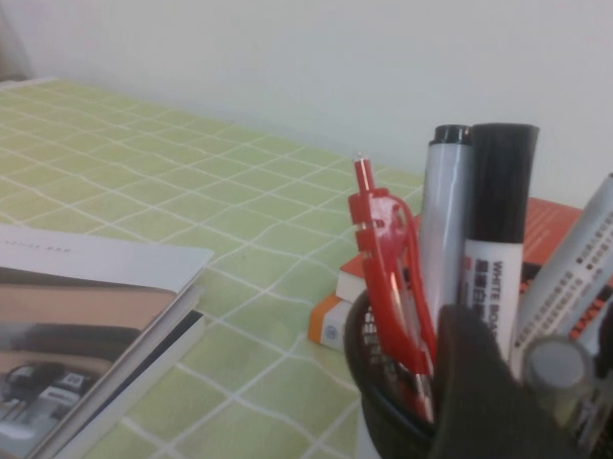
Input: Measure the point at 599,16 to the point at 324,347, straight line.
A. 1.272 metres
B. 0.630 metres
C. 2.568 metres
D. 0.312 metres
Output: D. 0.312 metres
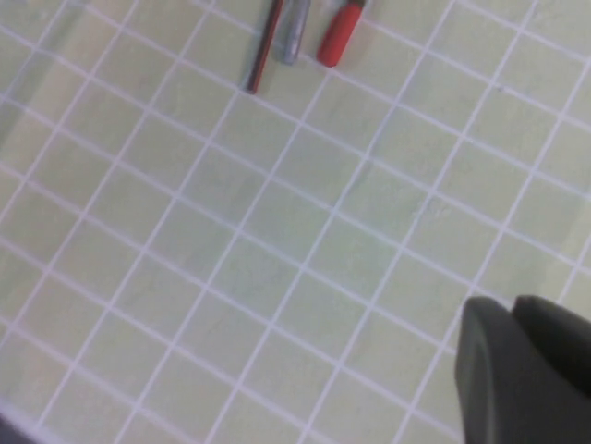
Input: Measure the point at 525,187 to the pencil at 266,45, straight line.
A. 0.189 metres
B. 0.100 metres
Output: A. 0.189 metres
